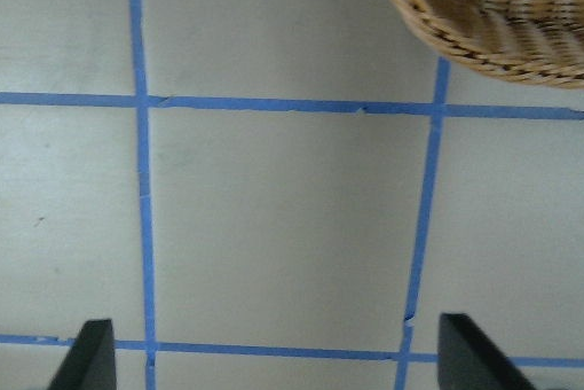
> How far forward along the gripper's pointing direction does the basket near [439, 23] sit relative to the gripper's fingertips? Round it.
18 cm.
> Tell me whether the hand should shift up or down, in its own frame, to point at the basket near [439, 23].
Up.
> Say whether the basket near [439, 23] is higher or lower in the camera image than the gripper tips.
Higher.
